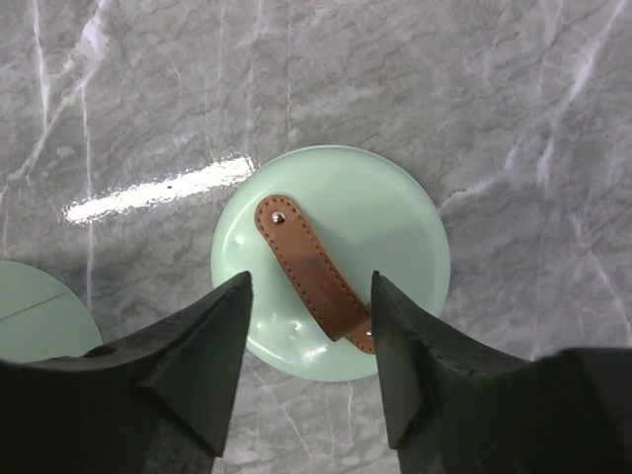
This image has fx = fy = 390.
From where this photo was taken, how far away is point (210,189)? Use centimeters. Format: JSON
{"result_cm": 18.7}
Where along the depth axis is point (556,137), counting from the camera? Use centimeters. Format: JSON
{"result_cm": 17.5}
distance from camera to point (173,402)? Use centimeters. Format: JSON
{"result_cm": 7.4}
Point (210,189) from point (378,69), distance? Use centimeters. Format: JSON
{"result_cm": 9.6}
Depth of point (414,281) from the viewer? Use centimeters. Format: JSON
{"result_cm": 16.5}
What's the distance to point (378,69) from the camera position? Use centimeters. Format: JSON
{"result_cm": 17.4}
